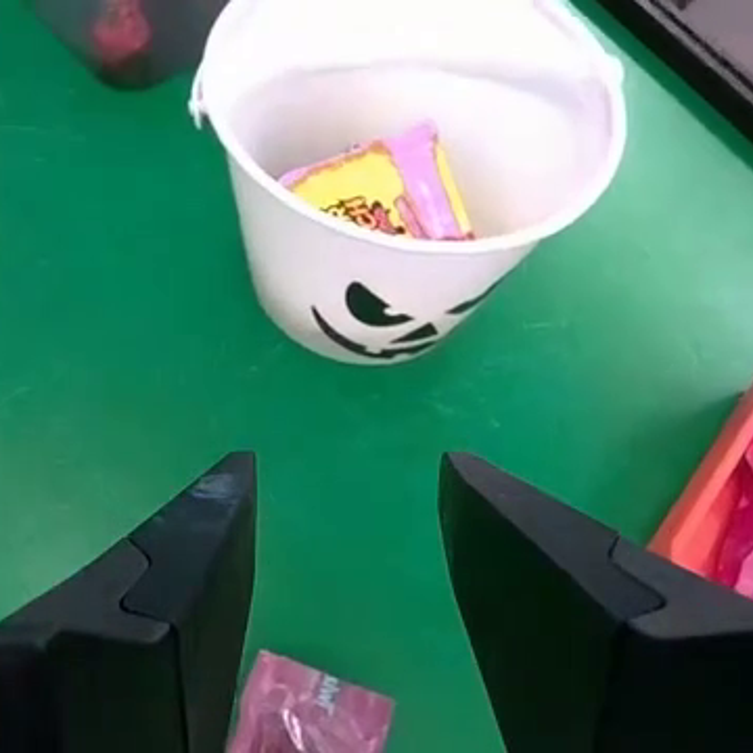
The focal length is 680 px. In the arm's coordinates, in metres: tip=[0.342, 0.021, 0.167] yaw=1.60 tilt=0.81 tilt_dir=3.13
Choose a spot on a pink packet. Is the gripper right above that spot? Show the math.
Pink packet: at (306, 712)
Where the gripper would land: (311, 613)
Offset right in the picture ~ -0.002 m
Offset up in the picture ~ -0.035 m
Picture right, in the arm's axes = (cos(yaw), sin(yaw)) = (cos(1.60), sin(1.60)) = (-0.029, 1.000)
Picture up, in the arm's axes = (-sin(yaw), cos(yaw)) = (-1.000, -0.029)
Move = offset right * picture right + offset up * picture up = -0.002 * (-0.029, 1.000) + (-0.035) * (-1.000, -0.029) = (0.035, -0.001) m
Target = tip + move = (0.342, 0.021) + (0.035, -0.001) = (0.377, 0.020) m
Length of the move = sqrt(0.035**2 + (-0.001)**2) = 0.035 m
Lined up (within 0.02 m)? 0.035 >= 0.02, so no
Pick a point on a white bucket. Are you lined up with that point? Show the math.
White bucket: at (329, 72)
Where the gripper would land: (311, 613)
Offset right in the picture ~ 0.005 m
Offset up in the picture ~ 0.216 m
Picture right, in the arm's axes = (cos(yaw), sin(yaw)) = (cos(1.60), sin(1.60)) = (-0.029, 1.000)
Picture up, in the arm's axes = (-sin(yaw), cos(yaw)) = (-1.000, -0.029)
Move = offset right * picture right + offset up * picture up = 0.005 * (-0.029, 1.000) + 0.216 * (-1.000, -0.029) = (-0.216, -0.001) m
Target = tip + move = (0.342, 0.021) + (-0.216, -0.001) = (0.126, 0.020) m
Length of the move = sqrt((-0.216)**2 + (-0.001)**2) = 0.216 m
Lined up (within 0.02 m)? 0.216 >= 0.02, so no
